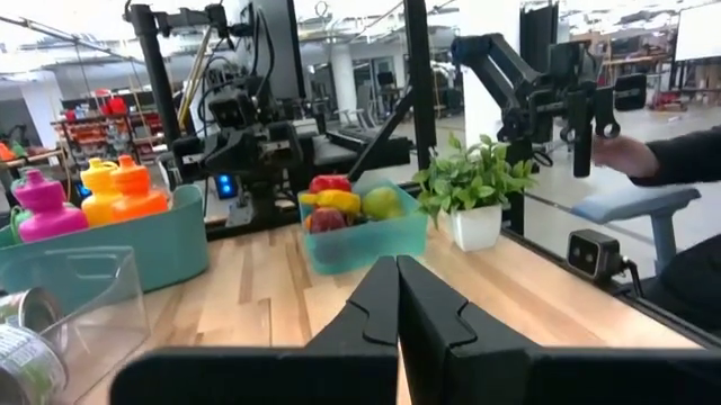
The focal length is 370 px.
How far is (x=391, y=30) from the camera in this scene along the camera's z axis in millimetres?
4574

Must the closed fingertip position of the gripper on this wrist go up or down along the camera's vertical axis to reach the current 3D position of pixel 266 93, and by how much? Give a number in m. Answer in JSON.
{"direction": "up", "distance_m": 0.198}

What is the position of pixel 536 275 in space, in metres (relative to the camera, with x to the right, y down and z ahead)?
(0.213, 0.085, 0.448)

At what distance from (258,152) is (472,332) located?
49.3 centimetres

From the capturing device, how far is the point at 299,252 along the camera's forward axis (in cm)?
61.4

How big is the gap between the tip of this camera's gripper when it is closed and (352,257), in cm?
41.8

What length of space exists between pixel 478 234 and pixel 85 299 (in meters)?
0.547

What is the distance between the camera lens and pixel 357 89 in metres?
4.554

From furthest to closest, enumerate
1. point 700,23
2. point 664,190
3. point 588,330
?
point 700,23
point 664,190
point 588,330

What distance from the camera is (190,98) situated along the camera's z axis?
3.676 feet

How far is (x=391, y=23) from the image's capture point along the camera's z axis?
178.28 inches

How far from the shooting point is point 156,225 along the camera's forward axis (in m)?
0.514

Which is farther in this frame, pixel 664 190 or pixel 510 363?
pixel 664 190

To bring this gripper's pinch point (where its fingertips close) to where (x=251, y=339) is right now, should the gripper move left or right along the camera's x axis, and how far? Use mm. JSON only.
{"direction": "left", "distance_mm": 134}

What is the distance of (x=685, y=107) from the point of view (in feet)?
13.195

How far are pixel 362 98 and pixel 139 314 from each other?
4407mm

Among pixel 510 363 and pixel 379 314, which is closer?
pixel 510 363

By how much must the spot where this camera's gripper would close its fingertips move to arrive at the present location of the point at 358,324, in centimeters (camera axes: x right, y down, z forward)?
(-1.1, 0.2, -4.5)

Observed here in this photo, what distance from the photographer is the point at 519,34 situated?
11.590 feet

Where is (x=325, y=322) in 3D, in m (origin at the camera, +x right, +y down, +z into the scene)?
(-0.044, 0.133, 0.416)

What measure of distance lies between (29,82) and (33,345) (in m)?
5.439

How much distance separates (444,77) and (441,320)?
506.2 centimetres

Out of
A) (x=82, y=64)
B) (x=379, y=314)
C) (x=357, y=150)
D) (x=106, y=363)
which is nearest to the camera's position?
(x=379, y=314)

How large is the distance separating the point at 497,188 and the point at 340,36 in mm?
4402

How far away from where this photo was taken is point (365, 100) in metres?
4.589

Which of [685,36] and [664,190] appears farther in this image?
[685,36]

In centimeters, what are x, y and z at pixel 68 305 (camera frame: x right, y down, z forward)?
(-39.7, 13.4, 48.4)
